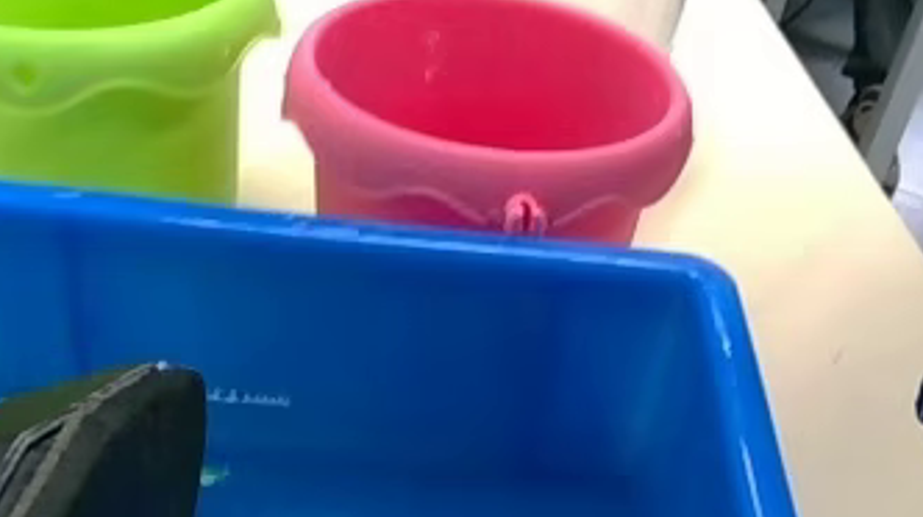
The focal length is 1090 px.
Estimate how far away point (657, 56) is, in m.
0.312
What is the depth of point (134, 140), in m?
0.287
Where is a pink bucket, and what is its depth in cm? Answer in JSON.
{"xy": [454, 107], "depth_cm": 34.2}
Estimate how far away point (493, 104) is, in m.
0.344
